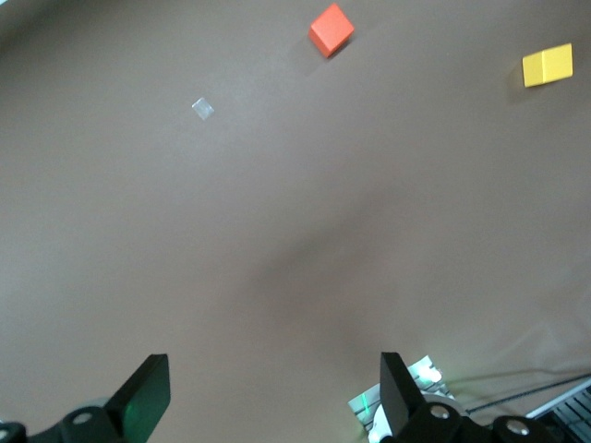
Q1. How far away does pixel (55,186) sit from the point where this was shot in millimeters? Number only.
A1. 609

Q2. What's the range from the camera to pixel (568,249) in millimeters? Number only.
A2. 701

Q3. How much is the distance from pixel (125,66) to pixel (55,186) in millimeters? Number only.
A3. 237

Q4. What distance separates pixel (125,66) from the camera in millimeters? Number only.
A4. 574

Q5. the camera and pixel (237,100) more than 900 mm apart? Return a boolean.
A5. False

Q6. Between pixel (568,249) and pixel (42,50), how far is it in millimeters? Number only.
A6. 1002

Q7. From this vantage point, how far off is pixel (331,72) in millimeters? Number only.
A7. 597

Q8. Can you tell how far pixel (471,222) is from the camera in millimeters? Number only.
A8. 674

